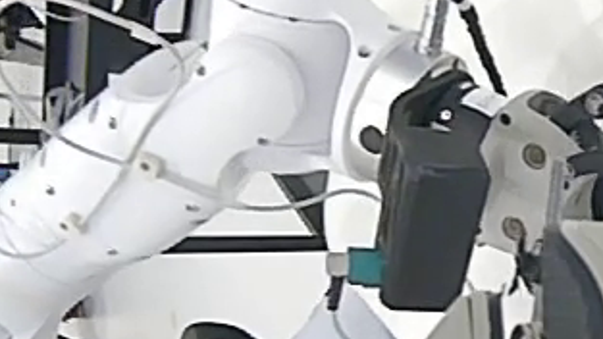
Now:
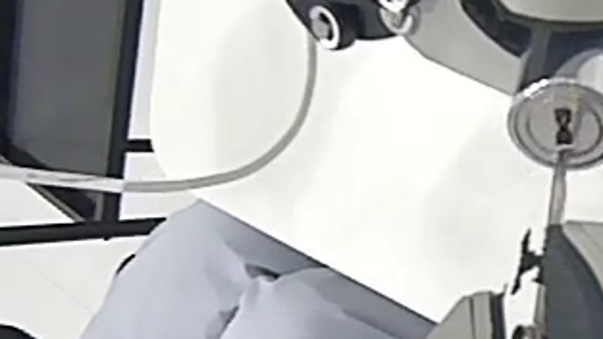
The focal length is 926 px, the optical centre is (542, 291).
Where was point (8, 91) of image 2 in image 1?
hidden
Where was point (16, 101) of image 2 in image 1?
hidden
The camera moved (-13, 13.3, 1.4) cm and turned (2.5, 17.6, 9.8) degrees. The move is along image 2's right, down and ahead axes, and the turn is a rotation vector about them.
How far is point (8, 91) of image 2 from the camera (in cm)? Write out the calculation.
Match in image 1: hidden, so can't triangulate
Depth by eye ≈ 130.0 cm
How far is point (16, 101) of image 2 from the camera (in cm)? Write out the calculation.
Match in image 1: hidden, so can't triangulate
Depth by eye ≈ 129.8 cm
